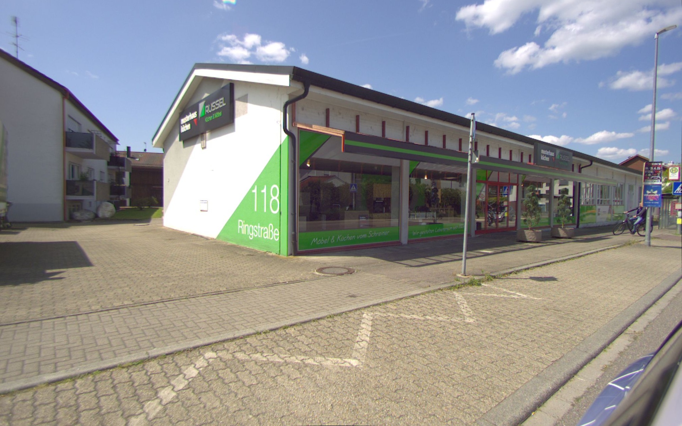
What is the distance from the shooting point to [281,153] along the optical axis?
906 centimetres

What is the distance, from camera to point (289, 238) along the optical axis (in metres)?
8.92

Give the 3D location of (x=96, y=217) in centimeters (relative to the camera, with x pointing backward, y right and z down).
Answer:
(-2185, -1486, 51)

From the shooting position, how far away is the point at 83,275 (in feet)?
19.8

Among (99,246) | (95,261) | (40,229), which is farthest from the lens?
(40,229)

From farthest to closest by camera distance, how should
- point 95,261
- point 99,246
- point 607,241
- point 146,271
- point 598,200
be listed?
point 598,200, point 607,241, point 99,246, point 95,261, point 146,271

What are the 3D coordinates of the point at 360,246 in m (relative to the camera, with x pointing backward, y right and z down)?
(-10.50, 0.73, 1.08)

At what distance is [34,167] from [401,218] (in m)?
21.0

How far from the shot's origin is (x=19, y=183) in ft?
64.4

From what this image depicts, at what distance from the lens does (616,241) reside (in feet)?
45.2

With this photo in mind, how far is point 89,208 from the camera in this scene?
2736 centimetres

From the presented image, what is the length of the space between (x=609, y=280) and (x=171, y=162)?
16863 millimetres

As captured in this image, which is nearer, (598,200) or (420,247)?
(420,247)

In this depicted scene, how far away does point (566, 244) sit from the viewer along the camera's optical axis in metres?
12.2

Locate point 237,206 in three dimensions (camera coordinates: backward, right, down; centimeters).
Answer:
(-1110, -312, -7)

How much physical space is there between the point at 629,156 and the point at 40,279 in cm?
7429

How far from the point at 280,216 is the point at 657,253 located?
481 inches

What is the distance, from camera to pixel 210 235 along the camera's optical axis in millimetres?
12893

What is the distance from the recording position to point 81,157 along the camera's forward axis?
80.1 feet

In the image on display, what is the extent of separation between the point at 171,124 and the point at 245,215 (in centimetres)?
859

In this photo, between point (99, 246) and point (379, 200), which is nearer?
point (99, 246)

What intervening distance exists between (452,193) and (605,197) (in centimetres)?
1437
